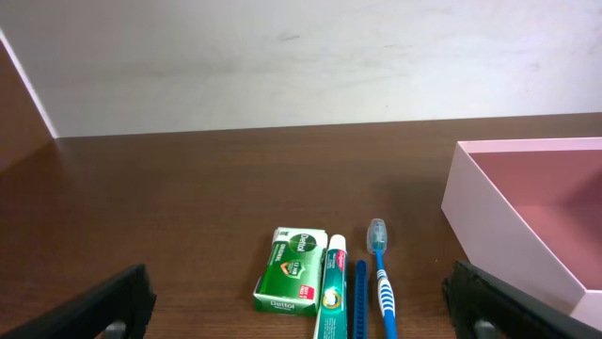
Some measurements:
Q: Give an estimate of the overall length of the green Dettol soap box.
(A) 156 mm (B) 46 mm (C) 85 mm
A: C
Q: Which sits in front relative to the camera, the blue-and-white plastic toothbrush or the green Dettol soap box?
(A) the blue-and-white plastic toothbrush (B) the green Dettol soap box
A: B
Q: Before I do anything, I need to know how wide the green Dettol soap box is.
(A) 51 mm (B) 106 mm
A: A
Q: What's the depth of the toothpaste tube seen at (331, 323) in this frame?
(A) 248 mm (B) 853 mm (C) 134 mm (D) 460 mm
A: A
